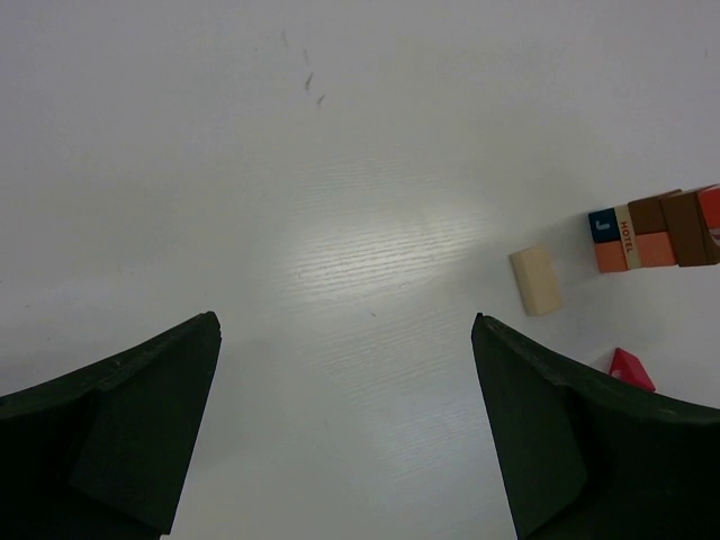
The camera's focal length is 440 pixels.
Is it false that the brown block located at (x=646, y=210) sits right of the photo's centre?
a. no b. yes
a

Tap the orange block located at (x=654, y=246) on its right side, camera view. Does the orange block located at (x=654, y=246) end up closer or farther, relative to the pale wood block located at (x=533, y=269)?
a. farther b. closer
b

Which way should a virtual pan shift the view, right or left, so that the pale wood block located at (x=533, y=269) drifts toward the centre?
a. left b. right
b

Would a gripper nudging the brown block located at (x=646, y=210) straight to the image's closest side edge push it right or left?
a. left b. right
b

Sweeping left in the camera image, does the gripper travel toward or away from the orange block located at (x=654, y=246)?
a. away from b. toward
a

